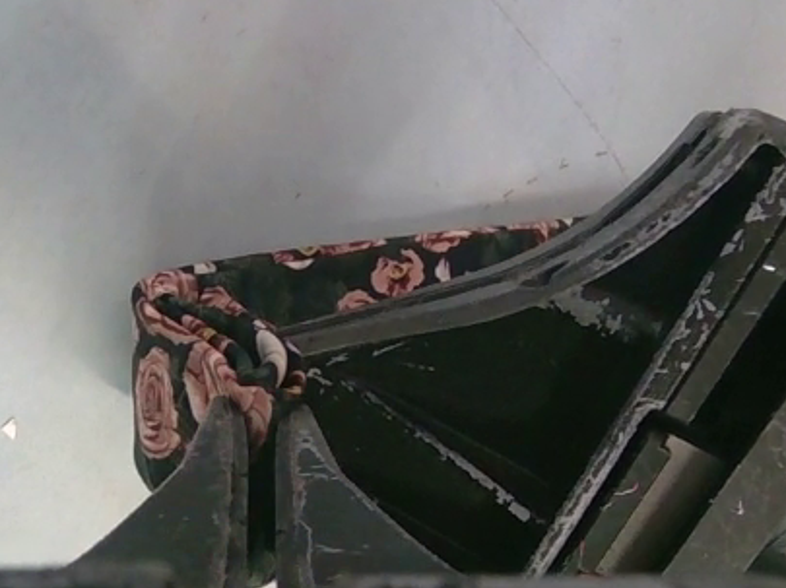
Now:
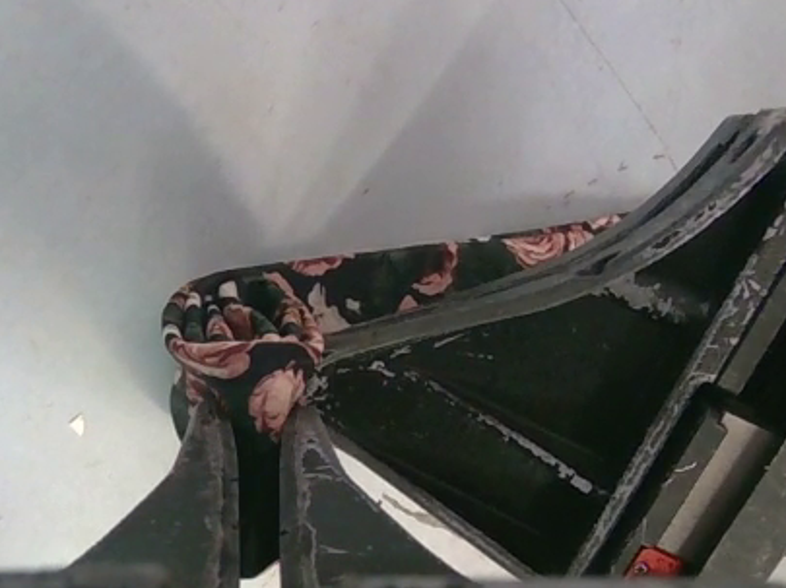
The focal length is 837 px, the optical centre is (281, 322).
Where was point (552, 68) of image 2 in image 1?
[487, 69]
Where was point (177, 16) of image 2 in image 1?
[98, 29]
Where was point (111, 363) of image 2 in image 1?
[42, 369]
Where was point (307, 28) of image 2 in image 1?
[232, 37]
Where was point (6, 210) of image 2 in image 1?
out of view
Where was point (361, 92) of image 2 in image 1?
[290, 98]
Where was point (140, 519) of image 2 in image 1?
on the gripper
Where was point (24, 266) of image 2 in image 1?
out of view
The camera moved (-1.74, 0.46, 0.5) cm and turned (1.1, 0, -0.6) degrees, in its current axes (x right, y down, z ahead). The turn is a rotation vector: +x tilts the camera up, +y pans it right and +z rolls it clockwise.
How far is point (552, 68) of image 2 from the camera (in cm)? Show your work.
Match in image 1: (487, 69)
Lens distortion: small
Without the rotation = (487, 69) rotated by (-1.1, 0, 0.6) degrees = (488, 89)
Disparity in x = 488 - 552 = -64 px
Pixels from centre = 488 - 281 = 207 px
Depth = (focal length × move right - pixels from centre × move ahead) / disparity = (837 × (-1.74) - 207 × 0.5) / (-64) = (-1456.38 - 103.5) / (-64) = -1559.88 / (-64) = 24.4 cm
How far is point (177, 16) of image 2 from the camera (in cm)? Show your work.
Match in image 1: (98, 29)
Lens distortion: small
Without the rotation = (98, 29) rotated by (-1.1, 0, 0.6) degrees = (102, 45)
Disparity in x = 102 - 177 = -75 px
Pixels from centre = 102 - 281 = -179 px
Depth = (focal length × move right - pixels from centre × move ahead) / disparity = (837 × (-1.74) - (-179) × 0.5) / (-75) = (-1456.38 - (-89.5)) / (-75) = -1366.88 / (-75) = 18.2 cm
